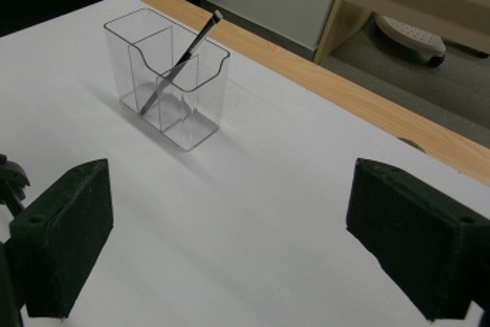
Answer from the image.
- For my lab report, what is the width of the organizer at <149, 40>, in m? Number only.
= 0.137
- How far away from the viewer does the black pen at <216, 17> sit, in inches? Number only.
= 11.4
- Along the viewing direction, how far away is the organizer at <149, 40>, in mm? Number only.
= 321
